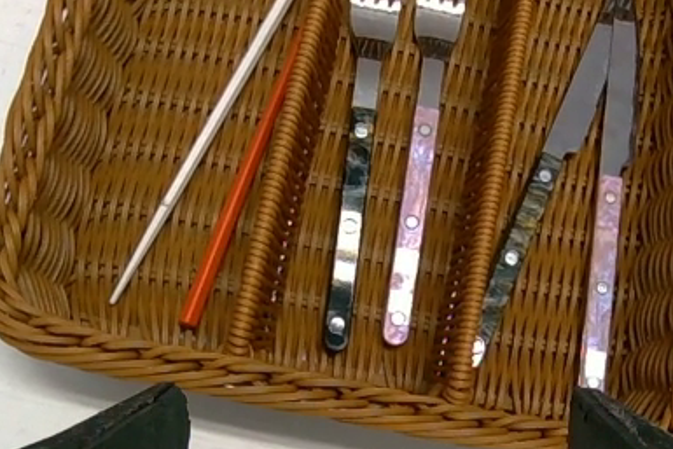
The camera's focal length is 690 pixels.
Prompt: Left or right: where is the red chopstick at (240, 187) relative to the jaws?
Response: Left.

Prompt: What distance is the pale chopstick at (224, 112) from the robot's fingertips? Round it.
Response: About 9 inches.

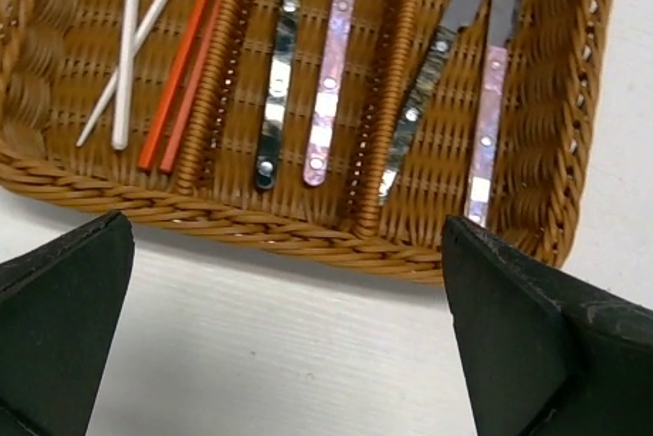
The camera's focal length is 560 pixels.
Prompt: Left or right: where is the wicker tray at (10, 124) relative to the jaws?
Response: Left.

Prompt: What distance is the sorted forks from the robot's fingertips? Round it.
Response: About 8 inches.

